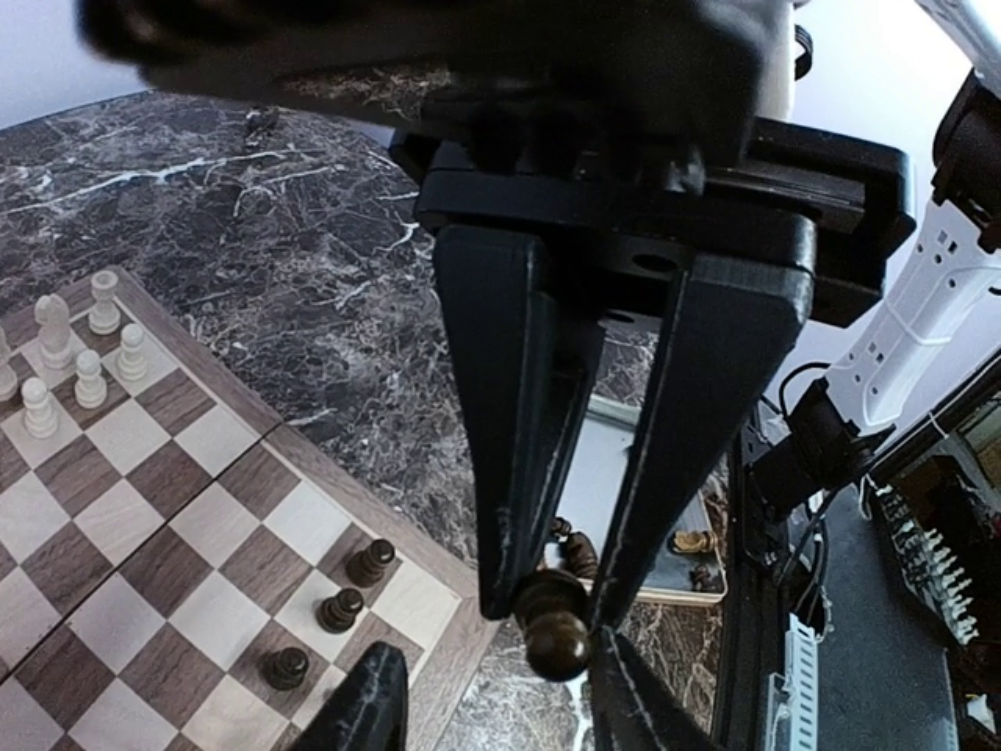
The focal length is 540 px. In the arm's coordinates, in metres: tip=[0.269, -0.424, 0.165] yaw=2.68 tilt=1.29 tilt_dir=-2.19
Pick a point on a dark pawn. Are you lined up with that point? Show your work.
Dark pawn: at (338, 610)
Where the gripper would land, going straight down: (499, 662)
Error right in the image ≈ -0.011 m
Error up in the image ≈ 0.046 m
Image right, in the arm's axes = (cos(yaw), sin(yaw)) = (cos(2.68), sin(2.68)) = (-0.895, 0.445)
Image up, in the arm's axes = (-sin(yaw), cos(yaw)) = (-0.445, -0.895)
Move = error right × image right + error up × image up = -0.011 × (-0.895, 0.445) + 0.046 × (-0.445, -0.895) = (-0.011, -0.046) m
Target = tip + move = (0.269, -0.424) + (-0.011, -0.046) = (0.258, -0.470) m
Length of the move = √((-0.011)² + (-0.046)²) = 0.047 m
Lined up (within 0.02 m)? 0.047 ≥ 0.02, so no
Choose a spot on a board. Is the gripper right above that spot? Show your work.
Board: at (179, 532)
Where the gripper would land, going straight down: (499, 662)
Error right in the image ≈ -0.079 m
Error up in the image ≈ 0.065 m
Image right, in the arm's axes = (cos(yaw), sin(yaw)) = (cos(2.68), sin(2.68)) = (-0.895, 0.445)
Image up, in the arm's axes = (-sin(yaw), cos(yaw)) = (-0.445, -0.895)
Move = error right × image right + error up × image up = -0.079 × (-0.895, 0.445) + 0.065 × (-0.445, -0.895) = (0.042, -0.093) m
Target = tip + move = (0.269, -0.424) + (0.042, -0.093) = (0.311, -0.517) m
Length of the move = √(0.042² + (-0.093)²) = 0.102 m
Lined up (within 0.02 m)? 0.102 ≥ 0.02, so no
